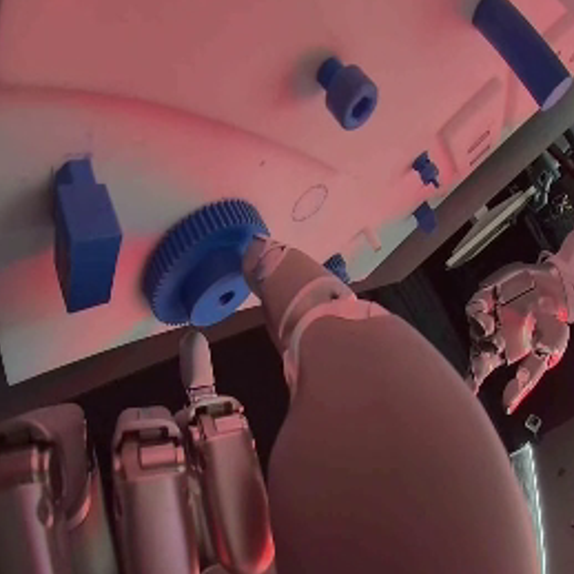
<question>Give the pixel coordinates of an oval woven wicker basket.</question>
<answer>Not visible</answer>
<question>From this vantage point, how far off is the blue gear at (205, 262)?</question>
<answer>12.1 cm</answer>
